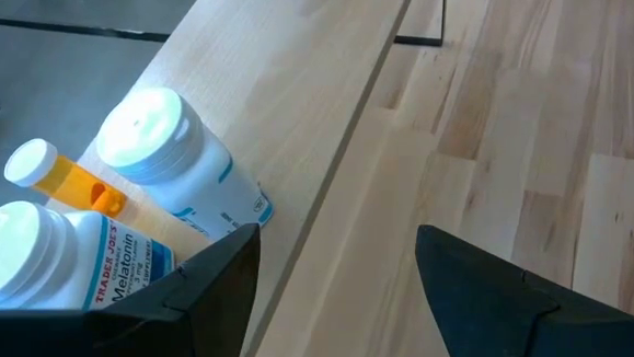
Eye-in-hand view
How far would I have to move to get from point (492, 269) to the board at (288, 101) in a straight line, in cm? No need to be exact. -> Around 18 cm.
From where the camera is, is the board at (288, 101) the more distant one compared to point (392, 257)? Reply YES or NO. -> NO
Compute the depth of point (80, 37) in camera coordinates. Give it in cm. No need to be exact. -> I'd say 247 cm.
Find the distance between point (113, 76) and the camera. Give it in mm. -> 2118 mm or so.
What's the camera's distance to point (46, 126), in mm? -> That's 2049 mm.
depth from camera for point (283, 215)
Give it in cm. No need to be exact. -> I'd estimate 20 cm.
